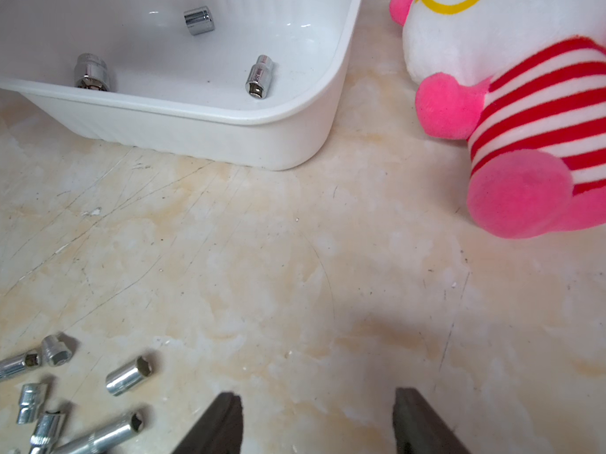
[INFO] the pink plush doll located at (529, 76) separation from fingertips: 17 cm.
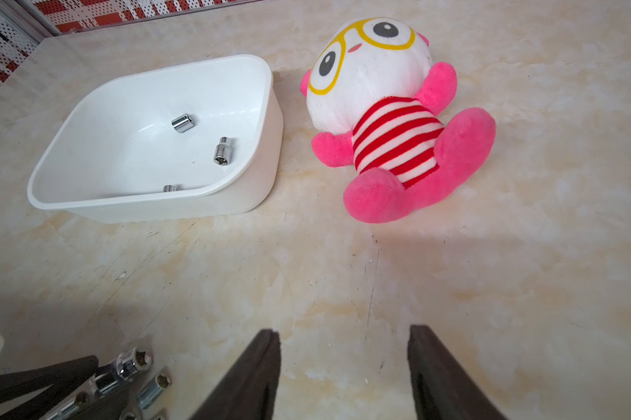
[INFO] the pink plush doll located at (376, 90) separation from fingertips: 18 cm.
